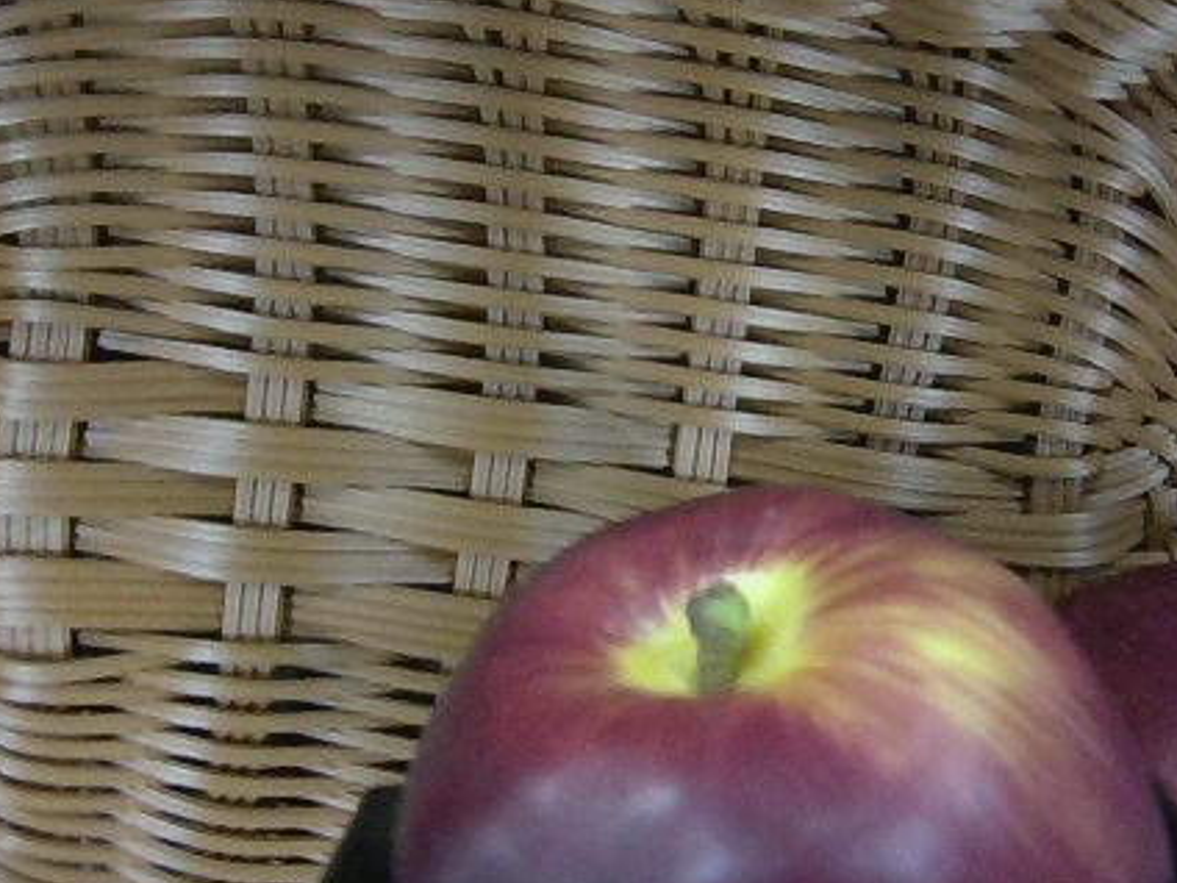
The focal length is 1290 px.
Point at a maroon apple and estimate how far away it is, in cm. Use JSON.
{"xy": [773, 764], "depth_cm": 11.1}
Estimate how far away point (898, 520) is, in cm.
14.2
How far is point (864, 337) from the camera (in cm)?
20.8
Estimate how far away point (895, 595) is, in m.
0.13
